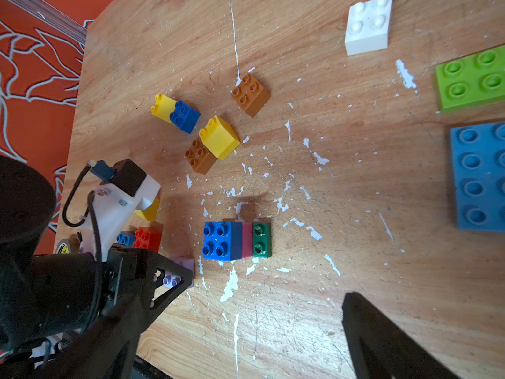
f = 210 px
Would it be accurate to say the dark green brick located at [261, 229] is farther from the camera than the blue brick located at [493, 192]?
yes
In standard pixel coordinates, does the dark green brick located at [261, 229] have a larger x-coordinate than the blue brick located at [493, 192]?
no
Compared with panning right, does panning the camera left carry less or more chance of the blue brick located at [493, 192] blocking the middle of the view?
less
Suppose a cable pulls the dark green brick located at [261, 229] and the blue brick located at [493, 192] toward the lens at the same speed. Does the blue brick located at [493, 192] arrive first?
yes
